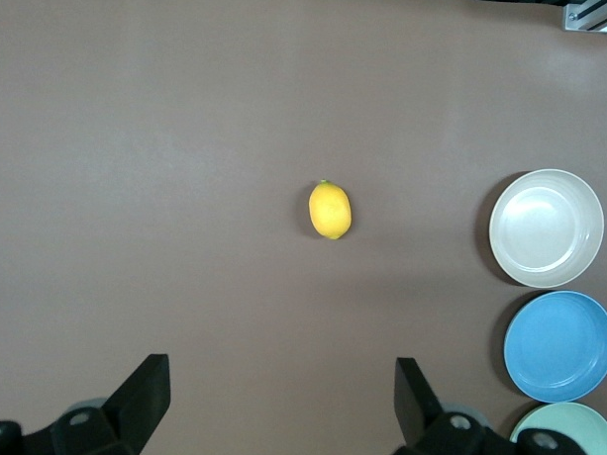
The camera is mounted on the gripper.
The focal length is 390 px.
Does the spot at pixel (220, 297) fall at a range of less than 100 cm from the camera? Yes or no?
Yes

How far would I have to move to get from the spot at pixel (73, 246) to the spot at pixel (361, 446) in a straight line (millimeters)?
591 mm

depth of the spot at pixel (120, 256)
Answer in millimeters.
Around 619 mm.

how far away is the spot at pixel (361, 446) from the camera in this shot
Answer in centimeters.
The camera is 66.3 cm from the spot at pixel (361, 446).

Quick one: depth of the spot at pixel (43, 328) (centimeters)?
Around 62.1 cm.

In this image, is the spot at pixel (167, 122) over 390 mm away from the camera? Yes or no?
Yes

